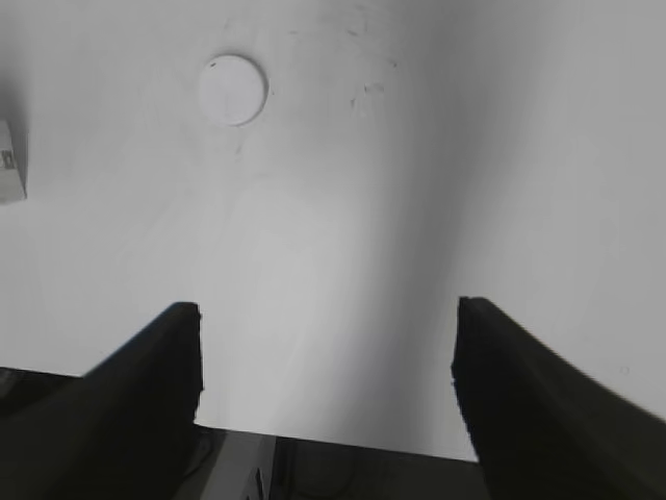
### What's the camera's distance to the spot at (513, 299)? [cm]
I'd estimate 32 cm.

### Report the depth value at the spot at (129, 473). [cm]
Somewhere near 8 cm.

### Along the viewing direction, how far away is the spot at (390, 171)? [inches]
Estimated at 12 in.

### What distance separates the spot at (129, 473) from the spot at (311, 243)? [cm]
24 cm or so.

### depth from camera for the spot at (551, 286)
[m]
Approximately 0.32 m.

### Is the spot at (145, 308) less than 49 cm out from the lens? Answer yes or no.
yes

